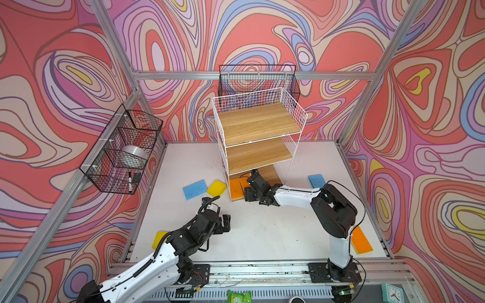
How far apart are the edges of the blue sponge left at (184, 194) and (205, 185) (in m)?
0.116
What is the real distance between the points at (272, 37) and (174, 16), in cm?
42.5
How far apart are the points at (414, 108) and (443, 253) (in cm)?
53.2
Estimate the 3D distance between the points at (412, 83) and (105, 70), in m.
1.247
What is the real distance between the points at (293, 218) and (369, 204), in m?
0.444
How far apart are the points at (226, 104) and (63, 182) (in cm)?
60.7
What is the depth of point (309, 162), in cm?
113.5
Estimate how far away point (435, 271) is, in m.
0.656
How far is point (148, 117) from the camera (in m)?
0.851
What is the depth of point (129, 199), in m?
0.898
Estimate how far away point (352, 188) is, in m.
1.025
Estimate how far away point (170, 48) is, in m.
0.850
